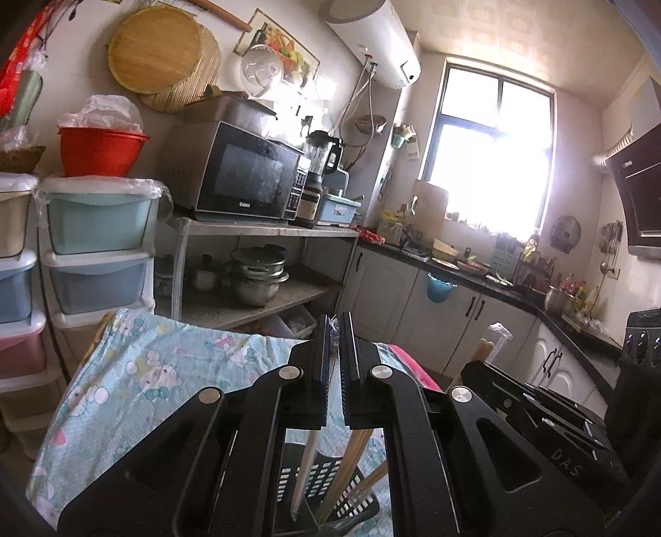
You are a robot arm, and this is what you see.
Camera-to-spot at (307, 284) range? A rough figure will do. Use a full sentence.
In this image, the depth of the spot at (307, 284) is roughly 146 cm.
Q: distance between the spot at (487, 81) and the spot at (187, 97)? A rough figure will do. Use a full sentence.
The real-world distance between the spot at (487, 81) and the spot at (187, 97) is approximately 250 cm.
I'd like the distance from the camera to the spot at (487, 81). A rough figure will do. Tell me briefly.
The spot at (487, 81) is at a depth of 161 cm.
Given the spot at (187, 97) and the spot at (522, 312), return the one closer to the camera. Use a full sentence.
From the camera's viewpoint, the closer of the spot at (187, 97) and the spot at (522, 312) is the spot at (187, 97).
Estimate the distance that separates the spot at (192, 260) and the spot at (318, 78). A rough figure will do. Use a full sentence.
The vector from the spot at (192, 260) to the spot at (318, 78) has a length of 125 cm.
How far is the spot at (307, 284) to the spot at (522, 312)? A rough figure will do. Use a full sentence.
Going straight from the spot at (307, 284) to the spot at (522, 312) covers 131 cm.
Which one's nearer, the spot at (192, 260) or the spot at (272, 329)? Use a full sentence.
Between the spot at (192, 260) and the spot at (272, 329), the one more in the foreground is the spot at (192, 260).
